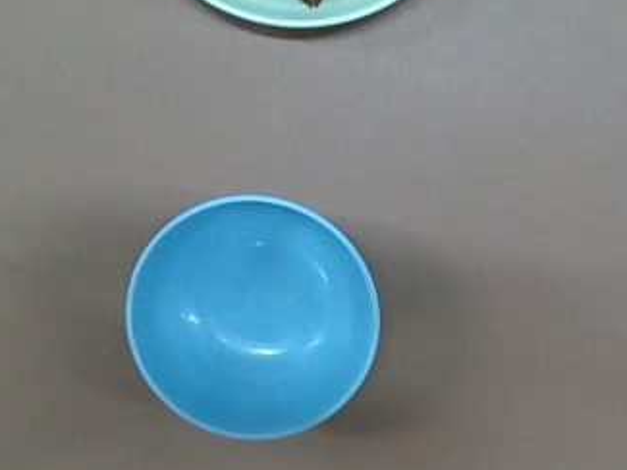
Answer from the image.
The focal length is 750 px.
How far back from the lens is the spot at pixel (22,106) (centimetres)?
43.8
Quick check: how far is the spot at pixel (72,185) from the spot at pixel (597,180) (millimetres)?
304
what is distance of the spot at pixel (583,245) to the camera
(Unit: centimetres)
43.9
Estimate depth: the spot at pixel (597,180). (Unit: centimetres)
43.2
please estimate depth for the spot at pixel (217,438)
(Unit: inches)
18.4
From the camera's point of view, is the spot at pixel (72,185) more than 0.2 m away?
Yes
